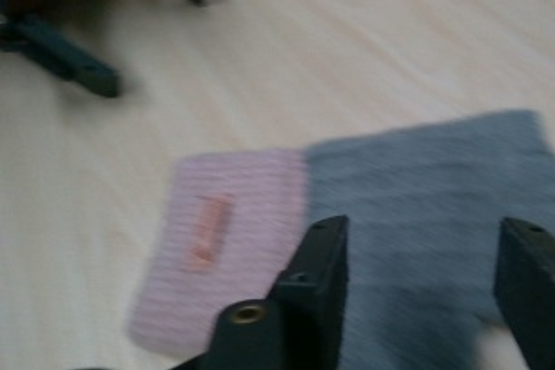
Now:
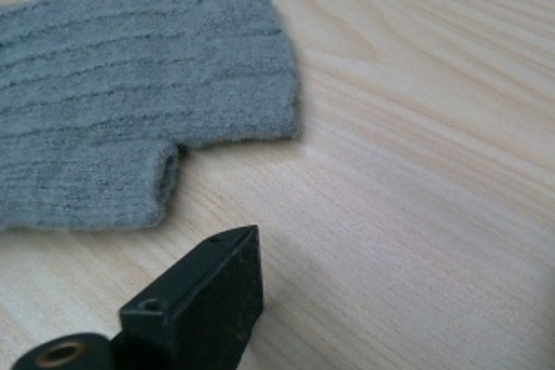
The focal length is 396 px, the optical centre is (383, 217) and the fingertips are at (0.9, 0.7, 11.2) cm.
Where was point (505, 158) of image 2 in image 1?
out of view
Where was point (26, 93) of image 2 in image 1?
[364, 241]
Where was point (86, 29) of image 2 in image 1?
[406, 178]
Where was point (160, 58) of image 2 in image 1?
[469, 222]
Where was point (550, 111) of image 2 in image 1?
out of view
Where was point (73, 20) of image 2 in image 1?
[396, 166]
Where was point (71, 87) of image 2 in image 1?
[400, 244]
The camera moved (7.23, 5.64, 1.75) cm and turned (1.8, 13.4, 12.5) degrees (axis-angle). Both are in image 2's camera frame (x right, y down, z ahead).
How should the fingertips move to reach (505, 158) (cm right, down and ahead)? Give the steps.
Same point in image 1: out of view, so can't triangulate
Estimated depth ≈ 12.4 cm
Right of the camera = (x - centre x) · depth / focal length = (505 - 383) · 12.4 / 396 = 3.8 cm
Down from the camera = (y - centre y) · depth / focal length = (158 - 217) · 12.4 / 396 = -1.8 cm
From the fingertips = (right, down, depth) - fingertips = (3.8, -1.8, 12.4) - (0.9, 0.7, 11.2) = (2.9, -2.5, 1.2) cm
Between the fingers? no
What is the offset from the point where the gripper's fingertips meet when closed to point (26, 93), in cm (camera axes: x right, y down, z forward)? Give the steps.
Same point in image 1: (364, 241)
Lens distortion: small
With the camera's turn undone = (364, 241) rotated by (-1.8, -13.4, -12.5) degrees = (276, 269)
Shift in x = 276 - 26 = 250 px
Pixels from centre = 276 - 383 = -107 px
Depth = (focal length · move right - pixels from centre · move ahead) / shift = (396 · 7.23 - (-107) · 1.75) / 250 = (2863.08 - (-187.25)) / 250 = 3050.33 / 250 = 12.2 cm
Right of the camera = (x - centre x) · depth / focal length = (26 - 383) · 12.2 / 396 = -11.0 cm
Down from the camera = (y - centre y) · depth / focal length = (93 - 217) · 12.2 / 396 = -3.8 cm
From the fingertips = (right, down, depth) - fingertips = (-11.0, -3.8, 12.2) - (0.9, 0.7, 11.2) = (-11.9, -4.5, 1.0) cm
Between the fingers? no
